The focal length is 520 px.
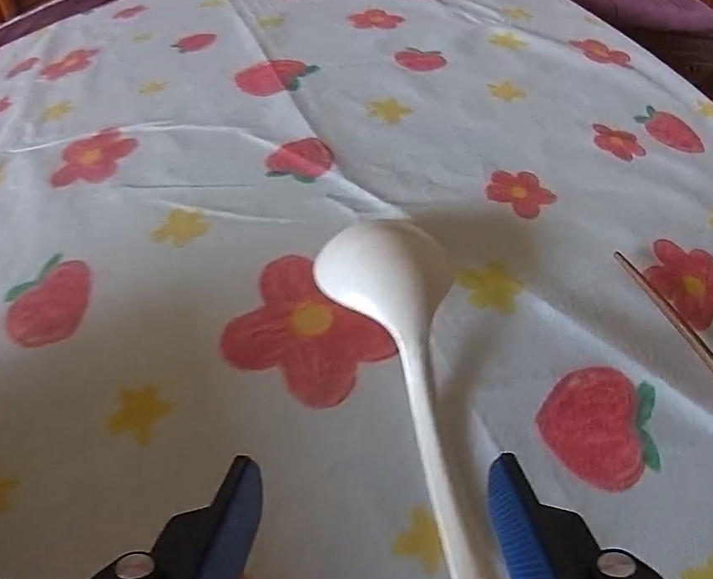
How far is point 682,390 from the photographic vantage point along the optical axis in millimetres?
177

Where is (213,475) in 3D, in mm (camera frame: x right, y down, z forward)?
(-49, 62, 162)

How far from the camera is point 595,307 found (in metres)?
0.202

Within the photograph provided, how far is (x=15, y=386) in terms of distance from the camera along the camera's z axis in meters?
0.181

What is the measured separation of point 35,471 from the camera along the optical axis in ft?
0.523

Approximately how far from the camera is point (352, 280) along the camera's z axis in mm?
186

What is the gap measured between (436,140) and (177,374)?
0.180 m

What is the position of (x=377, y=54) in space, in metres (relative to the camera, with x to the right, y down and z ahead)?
(0.014, -0.166, 0.335)

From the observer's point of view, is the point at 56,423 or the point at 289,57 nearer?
the point at 56,423

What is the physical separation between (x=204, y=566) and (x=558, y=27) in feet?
1.520

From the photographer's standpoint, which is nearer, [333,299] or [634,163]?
[333,299]

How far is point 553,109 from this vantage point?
0.296 m

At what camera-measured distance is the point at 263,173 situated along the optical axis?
0.834 ft

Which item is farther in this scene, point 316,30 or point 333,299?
point 316,30

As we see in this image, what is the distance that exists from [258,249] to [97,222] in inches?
3.63

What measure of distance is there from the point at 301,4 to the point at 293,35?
7.1 cm

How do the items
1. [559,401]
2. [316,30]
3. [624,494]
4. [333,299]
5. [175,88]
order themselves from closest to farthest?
1. [624,494]
2. [559,401]
3. [333,299]
4. [175,88]
5. [316,30]

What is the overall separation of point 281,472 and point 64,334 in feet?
0.380

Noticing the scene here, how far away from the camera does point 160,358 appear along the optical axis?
18.9 cm

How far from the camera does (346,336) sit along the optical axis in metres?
0.195

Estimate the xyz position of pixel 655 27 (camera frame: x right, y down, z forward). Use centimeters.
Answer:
(54.8, -50.7, 75.3)

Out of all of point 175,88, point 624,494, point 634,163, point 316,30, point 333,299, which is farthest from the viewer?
point 316,30

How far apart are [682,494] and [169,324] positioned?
0.212m
